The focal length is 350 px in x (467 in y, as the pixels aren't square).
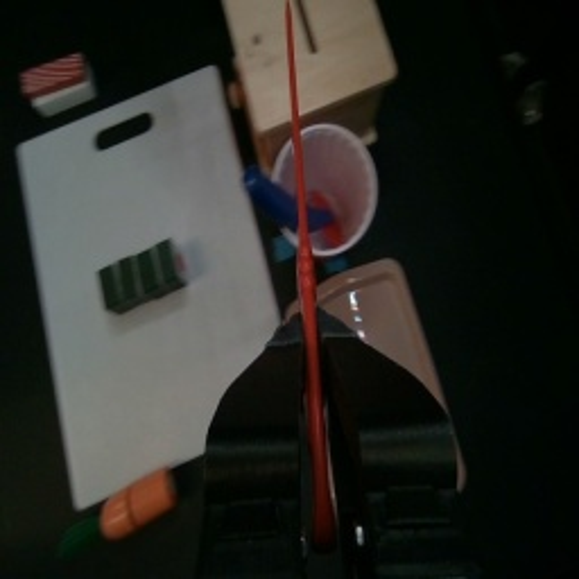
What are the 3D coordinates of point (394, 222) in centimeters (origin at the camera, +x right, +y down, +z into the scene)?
(13.2, -6.5, 45.3)

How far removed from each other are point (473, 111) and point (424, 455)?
0.502 metres

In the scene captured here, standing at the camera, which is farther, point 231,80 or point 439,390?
point 231,80

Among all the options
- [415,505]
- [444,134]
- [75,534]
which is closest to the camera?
[415,505]

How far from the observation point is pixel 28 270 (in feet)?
1.460

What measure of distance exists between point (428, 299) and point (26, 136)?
55.1 centimetres

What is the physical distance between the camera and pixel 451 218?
454 mm

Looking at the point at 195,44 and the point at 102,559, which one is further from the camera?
the point at 195,44

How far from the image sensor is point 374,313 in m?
0.432

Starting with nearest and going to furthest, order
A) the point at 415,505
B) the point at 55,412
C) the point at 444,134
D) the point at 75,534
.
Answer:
the point at 415,505
the point at 75,534
the point at 55,412
the point at 444,134

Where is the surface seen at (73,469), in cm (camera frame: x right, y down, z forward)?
(-25.8, 15.9, 41.4)

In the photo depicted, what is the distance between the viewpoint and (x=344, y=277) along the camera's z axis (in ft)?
1.404

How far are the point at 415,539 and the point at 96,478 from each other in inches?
17.68

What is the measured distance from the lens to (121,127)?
1.540ft

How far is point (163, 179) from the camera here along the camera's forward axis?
46.0cm

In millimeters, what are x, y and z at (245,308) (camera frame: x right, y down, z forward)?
(-57, 17, 438)

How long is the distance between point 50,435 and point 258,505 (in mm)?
460

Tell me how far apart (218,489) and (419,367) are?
0.394 meters

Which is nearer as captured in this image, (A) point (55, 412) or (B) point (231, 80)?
(A) point (55, 412)

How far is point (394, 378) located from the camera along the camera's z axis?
0.287 ft

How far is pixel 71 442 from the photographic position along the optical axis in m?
0.418

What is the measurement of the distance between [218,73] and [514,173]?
0.408m

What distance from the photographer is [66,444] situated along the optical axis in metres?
0.418
